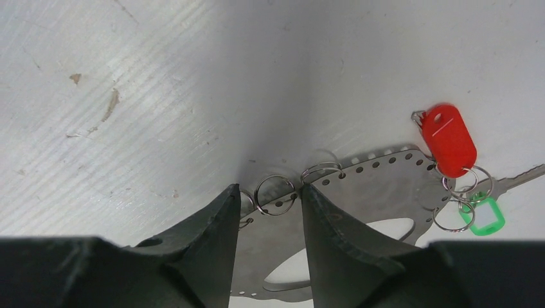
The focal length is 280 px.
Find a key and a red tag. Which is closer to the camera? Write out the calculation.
Key: at (504, 184), depth ≈ 18.0 cm
Red tag: at (445, 134), depth ≈ 14.7 cm
Depths: 14.7 < 18.0
Closer: red tag
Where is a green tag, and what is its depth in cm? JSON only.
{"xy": [489, 222], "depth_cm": 20.0}
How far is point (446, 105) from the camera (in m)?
0.142
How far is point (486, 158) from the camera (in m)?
0.167
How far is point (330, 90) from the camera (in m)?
0.132
